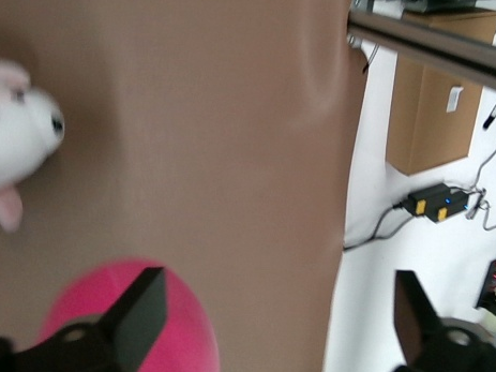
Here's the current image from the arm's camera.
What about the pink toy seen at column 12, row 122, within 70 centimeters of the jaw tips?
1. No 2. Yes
2. Yes
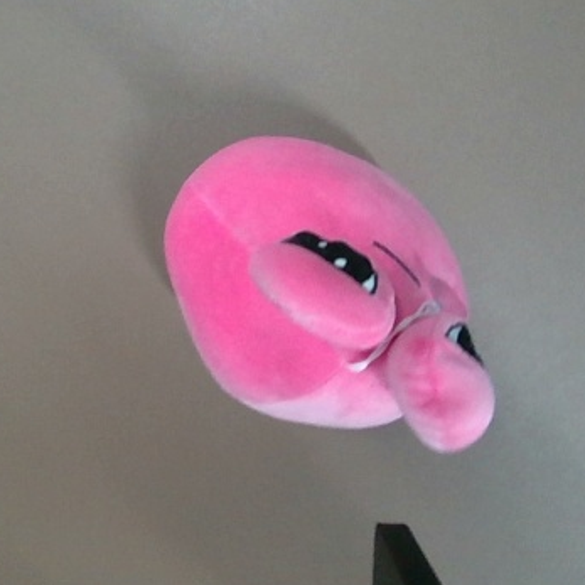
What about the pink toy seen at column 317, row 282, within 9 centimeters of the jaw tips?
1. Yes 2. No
2. No
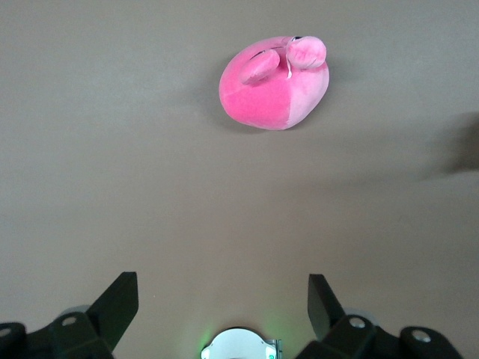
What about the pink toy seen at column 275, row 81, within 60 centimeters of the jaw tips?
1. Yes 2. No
1. Yes
